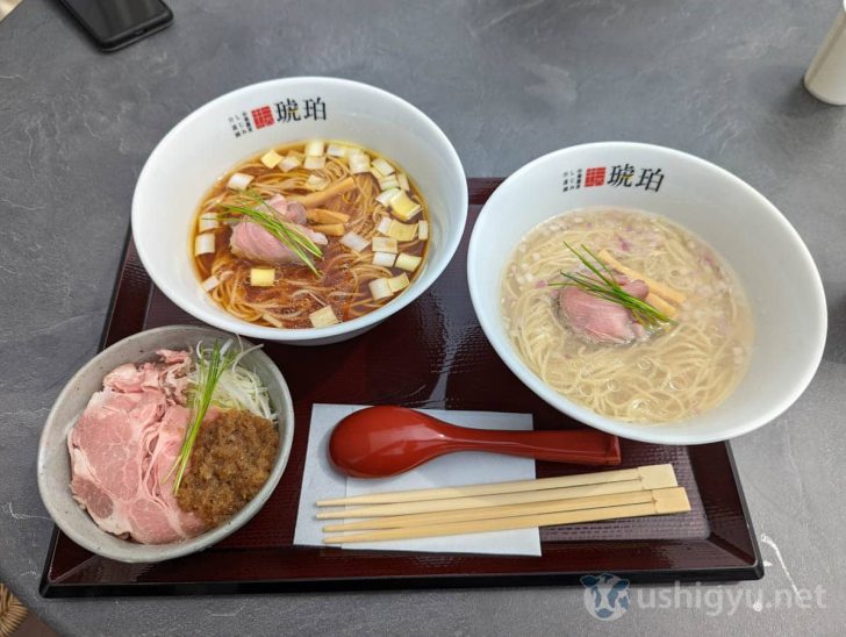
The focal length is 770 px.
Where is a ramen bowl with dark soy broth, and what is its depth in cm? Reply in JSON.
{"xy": [300, 209], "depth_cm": 51.0}
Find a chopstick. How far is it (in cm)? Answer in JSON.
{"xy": [536, 519], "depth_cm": 42.0}
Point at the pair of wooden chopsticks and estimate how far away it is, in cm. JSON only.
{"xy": [506, 506], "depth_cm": 42.3}
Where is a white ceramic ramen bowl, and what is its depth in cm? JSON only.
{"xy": [701, 215], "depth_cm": 47.3}
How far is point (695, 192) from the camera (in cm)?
46.6
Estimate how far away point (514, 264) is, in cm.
47.2
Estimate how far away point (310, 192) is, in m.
0.534
